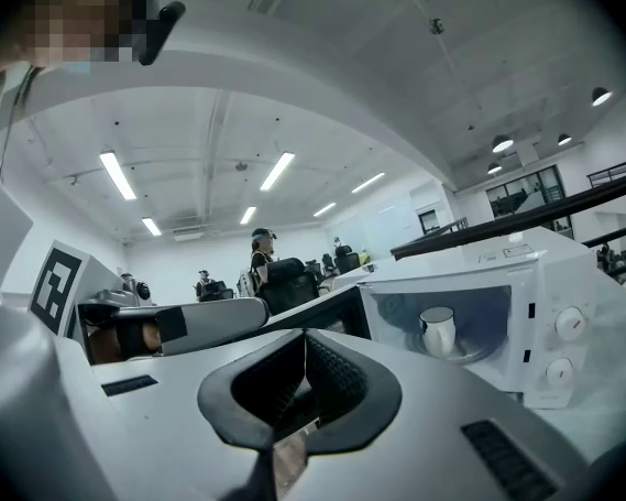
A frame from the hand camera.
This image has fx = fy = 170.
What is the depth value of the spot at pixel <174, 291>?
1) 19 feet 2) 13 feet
2

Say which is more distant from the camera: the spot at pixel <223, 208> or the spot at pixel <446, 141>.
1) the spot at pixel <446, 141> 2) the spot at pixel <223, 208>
2

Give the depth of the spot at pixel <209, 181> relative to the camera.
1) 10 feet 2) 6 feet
1

